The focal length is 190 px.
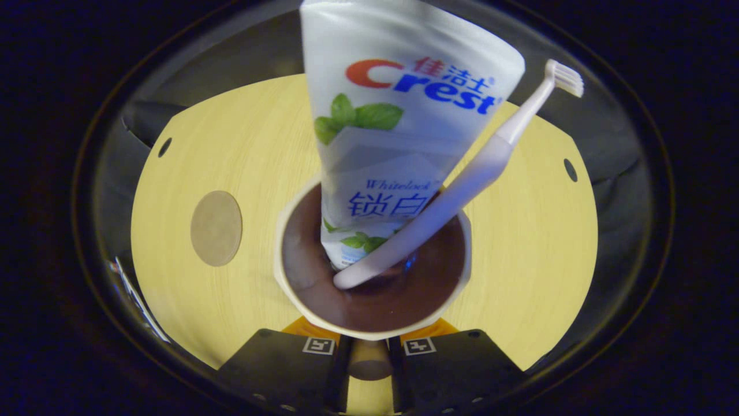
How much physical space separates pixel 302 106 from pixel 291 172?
0.388 ft

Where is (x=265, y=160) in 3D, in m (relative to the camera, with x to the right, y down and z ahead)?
(-0.121, -0.068, 0.181)

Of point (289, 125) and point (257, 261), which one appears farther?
point (289, 125)

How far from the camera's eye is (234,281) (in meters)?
0.15

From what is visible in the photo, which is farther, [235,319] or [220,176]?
[220,176]

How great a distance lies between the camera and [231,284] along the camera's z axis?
14.6 centimetres

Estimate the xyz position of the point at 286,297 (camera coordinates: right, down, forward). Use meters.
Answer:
(-0.082, 0.093, 0.148)

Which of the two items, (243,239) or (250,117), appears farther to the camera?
(250,117)

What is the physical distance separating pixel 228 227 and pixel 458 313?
0.27m

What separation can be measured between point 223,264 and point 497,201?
0.32 meters

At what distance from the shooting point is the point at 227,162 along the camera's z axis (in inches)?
7.05

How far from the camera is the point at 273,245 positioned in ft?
0.53

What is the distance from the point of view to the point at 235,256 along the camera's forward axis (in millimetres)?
154

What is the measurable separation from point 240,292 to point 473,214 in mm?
268

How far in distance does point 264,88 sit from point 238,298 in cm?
36.3

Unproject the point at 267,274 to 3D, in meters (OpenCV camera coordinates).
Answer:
(-0.101, 0.069, 0.153)

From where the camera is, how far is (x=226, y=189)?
0.560 feet

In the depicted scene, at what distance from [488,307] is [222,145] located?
16.42 inches

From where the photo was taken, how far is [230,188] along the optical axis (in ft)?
0.56

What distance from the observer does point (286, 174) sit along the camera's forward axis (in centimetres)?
17.7

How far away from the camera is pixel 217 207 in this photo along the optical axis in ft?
0.54
